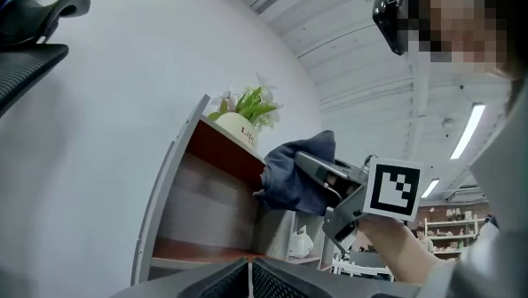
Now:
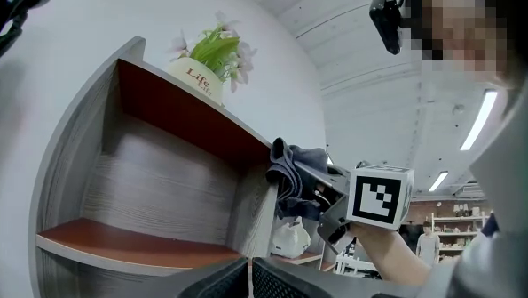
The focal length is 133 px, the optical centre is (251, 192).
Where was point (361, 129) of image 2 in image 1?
[356, 141]
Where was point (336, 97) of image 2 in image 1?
[334, 112]
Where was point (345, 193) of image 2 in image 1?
moved
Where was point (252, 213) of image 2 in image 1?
[273, 226]
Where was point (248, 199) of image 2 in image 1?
[270, 215]
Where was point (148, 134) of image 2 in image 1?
[197, 166]
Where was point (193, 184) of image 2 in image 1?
[230, 204]
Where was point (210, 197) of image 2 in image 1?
[241, 214]
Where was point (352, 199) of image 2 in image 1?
moved
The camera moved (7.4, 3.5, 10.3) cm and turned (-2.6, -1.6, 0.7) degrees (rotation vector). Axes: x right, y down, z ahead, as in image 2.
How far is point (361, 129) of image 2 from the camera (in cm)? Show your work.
In image 1: (356, 141)
Lens distortion: too large to triangulate
Depth by eye ≈ 165.5 cm
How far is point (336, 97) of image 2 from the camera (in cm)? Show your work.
In image 1: (334, 112)
Lens distortion: too large to triangulate
Depth by eye ≈ 141.0 cm
